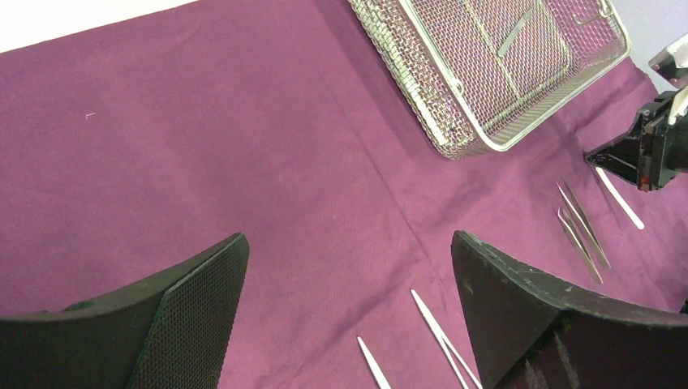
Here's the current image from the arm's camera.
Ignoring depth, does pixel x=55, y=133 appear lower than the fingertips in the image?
no
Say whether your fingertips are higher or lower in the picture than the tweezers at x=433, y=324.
higher
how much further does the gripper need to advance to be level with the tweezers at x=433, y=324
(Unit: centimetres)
3.8 centimetres
